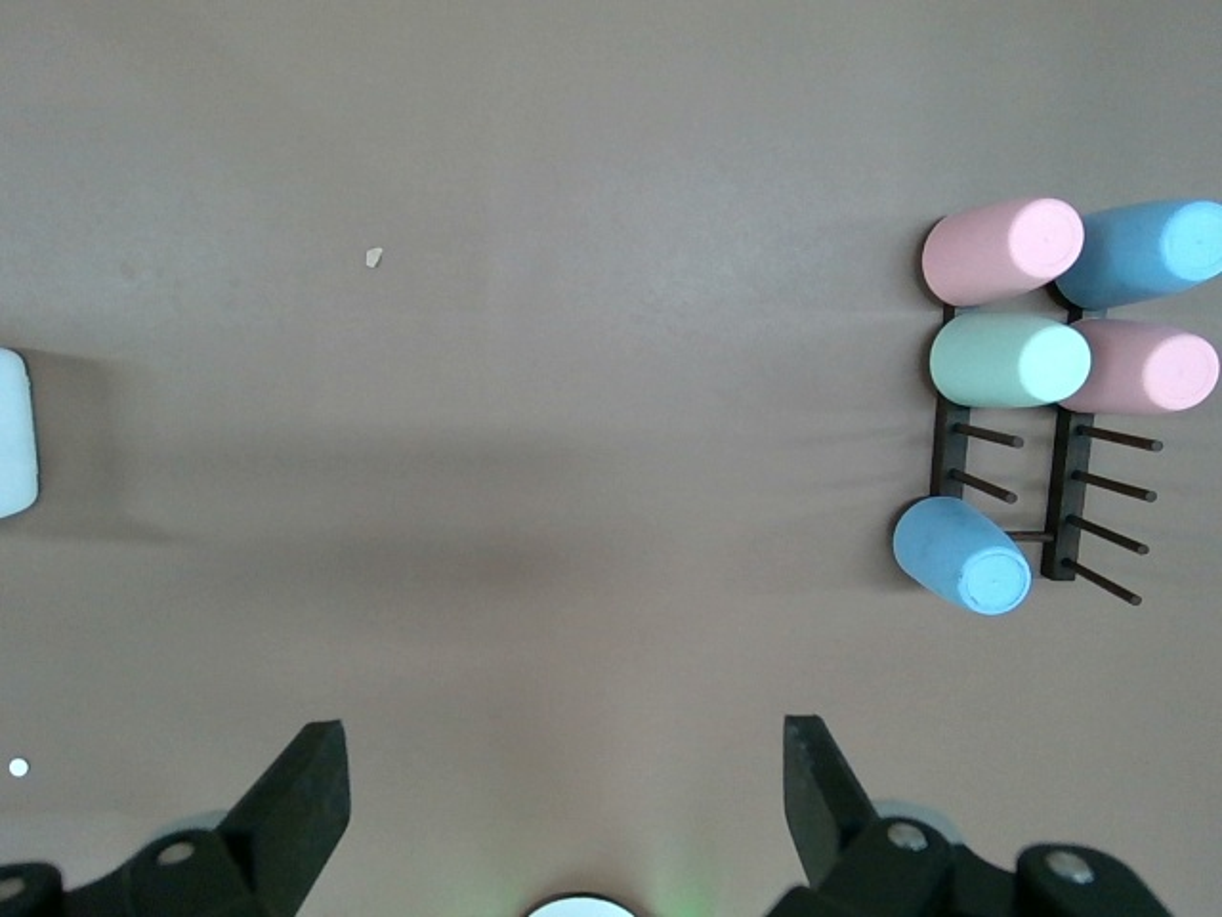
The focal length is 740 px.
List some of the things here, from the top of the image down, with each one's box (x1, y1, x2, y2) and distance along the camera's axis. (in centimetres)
1. pink plastic cup: [922, 199, 1085, 308], 49.9 cm
2. blue plastic cup: [1056, 201, 1222, 309], 50.3 cm
3. black cup rack: [930, 292, 1163, 606], 63.2 cm
4. mint green plastic cup: [930, 313, 1090, 409], 55.9 cm
5. pink plastic cup: [1062, 319, 1220, 415], 52.4 cm
6. blue plastic cup: [894, 497, 1031, 615], 56.7 cm

